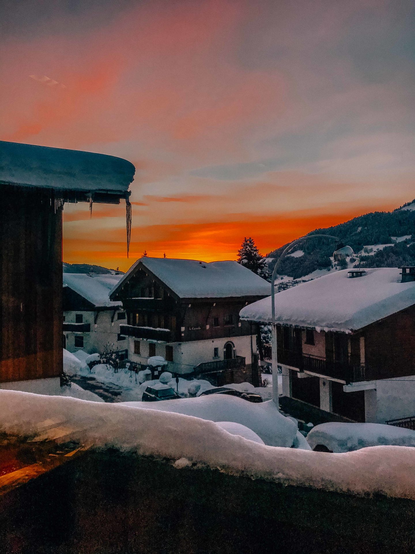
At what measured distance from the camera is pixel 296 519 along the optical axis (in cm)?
208

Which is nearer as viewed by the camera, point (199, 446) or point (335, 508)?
point (335, 508)

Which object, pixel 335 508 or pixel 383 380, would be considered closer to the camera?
pixel 335 508

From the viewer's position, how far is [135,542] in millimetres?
2117

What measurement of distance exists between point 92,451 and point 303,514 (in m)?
1.53

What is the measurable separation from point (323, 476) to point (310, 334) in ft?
57.4

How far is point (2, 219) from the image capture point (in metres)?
8.99

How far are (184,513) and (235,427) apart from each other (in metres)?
1.97

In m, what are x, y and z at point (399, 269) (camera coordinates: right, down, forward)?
(9.75, -0.39, 17.80)

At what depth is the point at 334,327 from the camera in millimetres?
15211

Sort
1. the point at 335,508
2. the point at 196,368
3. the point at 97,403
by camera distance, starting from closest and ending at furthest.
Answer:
the point at 335,508 < the point at 97,403 < the point at 196,368

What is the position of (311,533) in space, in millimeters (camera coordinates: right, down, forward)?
(600, 1475, 2018)

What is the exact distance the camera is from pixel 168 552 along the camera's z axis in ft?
6.75

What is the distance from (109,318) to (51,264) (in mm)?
27897

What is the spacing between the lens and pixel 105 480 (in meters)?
2.45

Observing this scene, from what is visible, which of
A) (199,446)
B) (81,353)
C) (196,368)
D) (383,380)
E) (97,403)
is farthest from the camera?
(81,353)

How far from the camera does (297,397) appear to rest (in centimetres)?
2117

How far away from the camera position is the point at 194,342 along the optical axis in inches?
1056

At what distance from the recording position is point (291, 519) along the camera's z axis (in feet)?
6.82

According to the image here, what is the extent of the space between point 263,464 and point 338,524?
0.53 m

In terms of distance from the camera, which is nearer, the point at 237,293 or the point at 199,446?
the point at 199,446

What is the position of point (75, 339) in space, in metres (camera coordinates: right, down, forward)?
(-13.54, 6.42, 36.12)

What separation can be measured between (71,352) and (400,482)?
3710cm
